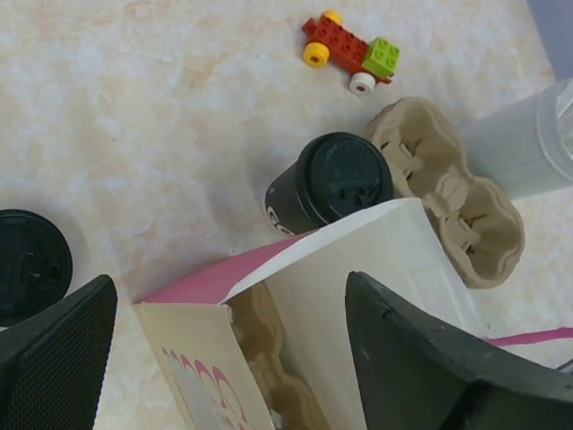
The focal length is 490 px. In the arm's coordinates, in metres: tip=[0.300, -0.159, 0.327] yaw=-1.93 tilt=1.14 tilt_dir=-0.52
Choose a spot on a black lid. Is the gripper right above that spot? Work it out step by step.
Black lid: at (10, 255)
Spot straight below the gripper: (110, 323)
Offset right in the image ≈ -0.086 m
Offset up in the image ≈ 0.050 m
Image right, in the arm's axes = (cos(yaw), sin(yaw)) = (cos(-1.93), sin(-1.93)) = (-0.352, -0.936)
Image up, in the arm's axes = (-sin(yaw), cos(yaw)) = (0.936, -0.352)
Move = offset right × image right + offset up × image up = -0.086 × (-0.352, -0.936) + 0.050 × (0.936, -0.352) = (0.077, 0.063) m
New position = tip + move = (0.300, -0.159) + (0.077, 0.063) = (0.377, -0.096) m
Distance to move = √(0.077² + 0.063²) = 0.099 m
Lined up (within 0.02 m)? 0.099 ≥ 0.02, so no
